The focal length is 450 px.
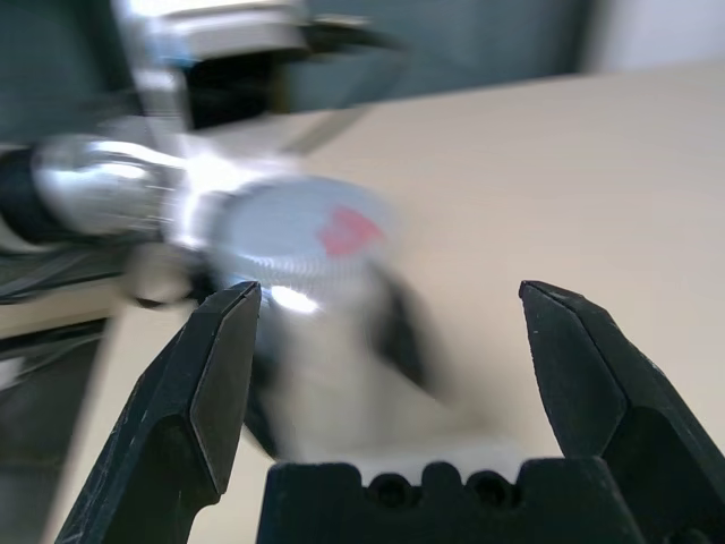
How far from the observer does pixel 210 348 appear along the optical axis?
0.087m

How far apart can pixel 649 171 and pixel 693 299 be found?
0.229 meters

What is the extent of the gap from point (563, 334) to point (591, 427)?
2.2 cm

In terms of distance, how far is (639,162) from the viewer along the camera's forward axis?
0.533m

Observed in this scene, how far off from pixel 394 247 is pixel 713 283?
26.8 cm

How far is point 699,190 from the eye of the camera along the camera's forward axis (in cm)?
47.4

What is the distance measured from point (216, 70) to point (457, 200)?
37.7cm

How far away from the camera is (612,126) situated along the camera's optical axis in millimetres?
627

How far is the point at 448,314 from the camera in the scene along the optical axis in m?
0.360

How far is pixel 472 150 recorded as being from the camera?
1.946 feet

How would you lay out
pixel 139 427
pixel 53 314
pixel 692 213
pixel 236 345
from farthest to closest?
1. pixel 53 314
2. pixel 692 213
3. pixel 236 345
4. pixel 139 427

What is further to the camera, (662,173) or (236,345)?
(662,173)

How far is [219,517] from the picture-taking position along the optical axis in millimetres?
250

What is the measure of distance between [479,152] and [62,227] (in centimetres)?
48.7

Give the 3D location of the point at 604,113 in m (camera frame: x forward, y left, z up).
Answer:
(0.664, -0.382, 0.242)

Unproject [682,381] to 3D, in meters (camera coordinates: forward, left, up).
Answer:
(0.290, -0.218, -0.070)

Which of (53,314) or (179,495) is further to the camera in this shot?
(53,314)

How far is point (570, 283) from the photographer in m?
0.375

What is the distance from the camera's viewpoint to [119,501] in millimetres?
60

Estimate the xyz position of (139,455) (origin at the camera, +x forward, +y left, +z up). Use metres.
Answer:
(0.066, 0.031, -0.027)

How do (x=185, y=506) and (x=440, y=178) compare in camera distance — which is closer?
(x=185, y=506)

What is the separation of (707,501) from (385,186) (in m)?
0.490

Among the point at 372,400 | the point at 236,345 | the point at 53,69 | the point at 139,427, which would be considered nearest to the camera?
the point at 139,427
